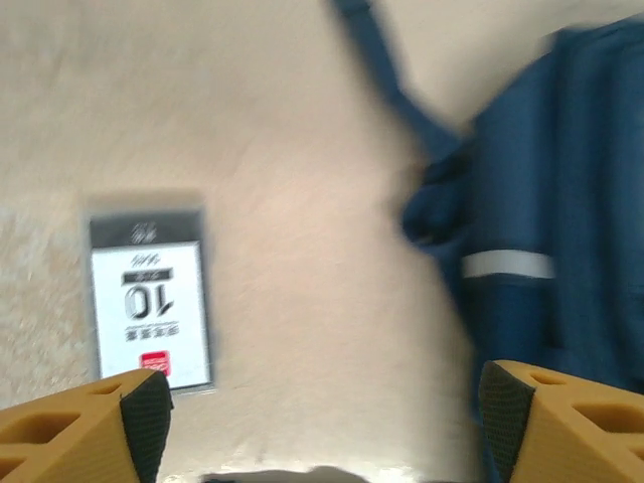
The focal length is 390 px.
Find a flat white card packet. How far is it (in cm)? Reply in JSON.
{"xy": [152, 303], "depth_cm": 17.8}
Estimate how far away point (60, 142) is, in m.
0.18
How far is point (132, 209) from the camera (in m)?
0.18
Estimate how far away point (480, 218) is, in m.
0.18
